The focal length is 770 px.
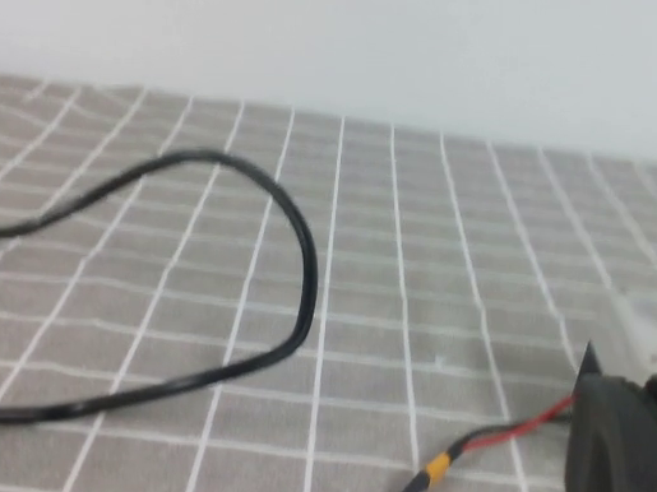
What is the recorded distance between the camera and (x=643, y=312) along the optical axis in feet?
1.201

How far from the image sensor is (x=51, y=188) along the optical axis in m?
0.574

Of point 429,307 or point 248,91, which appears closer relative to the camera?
point 429,307

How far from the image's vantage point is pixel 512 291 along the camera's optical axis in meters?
0.509

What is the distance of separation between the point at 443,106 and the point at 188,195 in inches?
11.40

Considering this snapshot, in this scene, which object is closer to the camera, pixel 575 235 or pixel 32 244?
pixel 32 244

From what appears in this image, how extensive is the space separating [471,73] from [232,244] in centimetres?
32.9

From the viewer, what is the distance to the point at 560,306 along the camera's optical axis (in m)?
0.496

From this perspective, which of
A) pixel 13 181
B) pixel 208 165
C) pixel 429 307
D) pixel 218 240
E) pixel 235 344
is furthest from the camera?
pixel 208 165

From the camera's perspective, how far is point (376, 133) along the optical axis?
30.15 inches

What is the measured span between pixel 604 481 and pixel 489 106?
683 millimetres

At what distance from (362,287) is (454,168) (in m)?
0.247

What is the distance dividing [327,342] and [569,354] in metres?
0.141

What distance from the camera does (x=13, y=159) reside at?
610 millimetres

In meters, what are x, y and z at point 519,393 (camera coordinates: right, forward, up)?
(0.102, 0.409, -0.078)

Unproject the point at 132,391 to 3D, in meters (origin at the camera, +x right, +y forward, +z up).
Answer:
(-0.088, 0.348, -0.066)

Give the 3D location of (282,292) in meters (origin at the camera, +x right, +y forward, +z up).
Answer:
(-0.028, 0.475, -0.029)

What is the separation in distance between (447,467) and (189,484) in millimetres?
112

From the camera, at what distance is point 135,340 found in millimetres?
414

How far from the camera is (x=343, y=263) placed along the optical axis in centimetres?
52.0

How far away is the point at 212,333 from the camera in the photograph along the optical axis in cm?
42.8

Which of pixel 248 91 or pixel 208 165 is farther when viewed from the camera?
pixel 248 91

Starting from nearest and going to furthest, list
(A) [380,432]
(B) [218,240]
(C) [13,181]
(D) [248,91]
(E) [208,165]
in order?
(A) [380,432] → (B) [218,240] → (C) [13,181] → (E) [208,165] → (D) [248,91]
